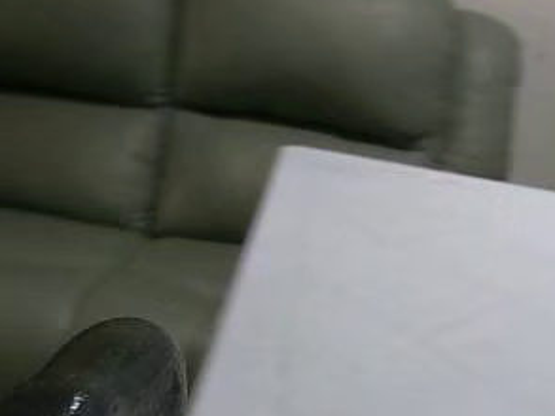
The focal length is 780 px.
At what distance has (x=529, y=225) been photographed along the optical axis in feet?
2.35

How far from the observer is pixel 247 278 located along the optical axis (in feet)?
1.53

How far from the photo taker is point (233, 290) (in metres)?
0.45

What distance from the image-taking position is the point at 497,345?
0.42 metres

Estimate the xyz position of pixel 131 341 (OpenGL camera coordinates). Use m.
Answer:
(-0.017, -0.016, -0.094)

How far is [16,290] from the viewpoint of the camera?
106.7 centimetres

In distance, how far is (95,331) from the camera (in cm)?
9.8

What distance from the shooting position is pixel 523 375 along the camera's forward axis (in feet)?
1.27

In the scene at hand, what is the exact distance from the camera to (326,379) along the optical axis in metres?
0.35

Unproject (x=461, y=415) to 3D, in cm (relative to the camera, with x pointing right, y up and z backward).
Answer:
(8.4, -9.5, -33.8)

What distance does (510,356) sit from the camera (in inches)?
16.07

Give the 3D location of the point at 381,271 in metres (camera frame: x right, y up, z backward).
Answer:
(0.071, -0.043, -0.516)
